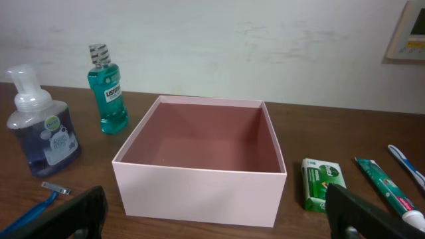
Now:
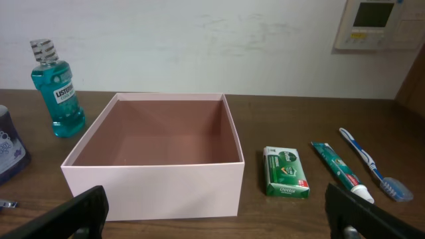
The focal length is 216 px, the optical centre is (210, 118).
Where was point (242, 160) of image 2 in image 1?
[283, 172]
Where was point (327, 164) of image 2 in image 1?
[374, 184]
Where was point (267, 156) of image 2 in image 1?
[306, 168]
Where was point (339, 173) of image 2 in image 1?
[388, 195]
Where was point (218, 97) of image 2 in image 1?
[258, 104]
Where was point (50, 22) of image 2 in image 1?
[104, 28]
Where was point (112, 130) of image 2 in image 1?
[154, 130]
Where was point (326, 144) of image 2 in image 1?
[372, 161]
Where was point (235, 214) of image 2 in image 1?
[271, 226]
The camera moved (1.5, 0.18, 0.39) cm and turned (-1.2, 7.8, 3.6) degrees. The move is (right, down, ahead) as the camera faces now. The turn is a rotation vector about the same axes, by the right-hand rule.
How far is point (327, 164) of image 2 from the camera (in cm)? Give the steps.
Same point in image 1: (374, 184)
Lens distortion: small
Corrected for the turn = (374, 184) rotated by (1.2, -7.8, -3.6) degrees = (334, 165)
Shift in x = 334 − 327 = 7 px, too small to triangulate
Estimated depth ≈ 37.2 cm
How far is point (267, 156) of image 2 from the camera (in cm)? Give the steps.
Same point in image 1: (306, 168)
Lens distortion: small
Corrected for the turn = (306, 168) rotated by (1.2, -7.8, -3.6) degrees = (275, 156)
Shift in x = 275 − 267 = 8 px, too small to triangulate
Estimated depth ≈ 34.7 cm
